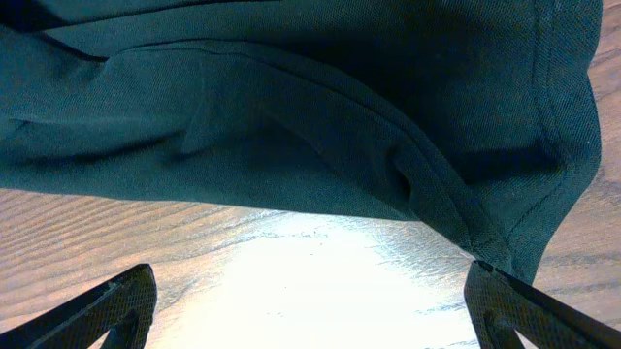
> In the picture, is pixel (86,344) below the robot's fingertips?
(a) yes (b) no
a
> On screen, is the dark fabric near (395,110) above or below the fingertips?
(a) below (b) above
b
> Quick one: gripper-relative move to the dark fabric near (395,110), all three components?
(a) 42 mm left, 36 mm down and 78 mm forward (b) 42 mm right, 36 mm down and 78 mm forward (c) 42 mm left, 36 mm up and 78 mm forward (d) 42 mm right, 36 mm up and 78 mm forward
d
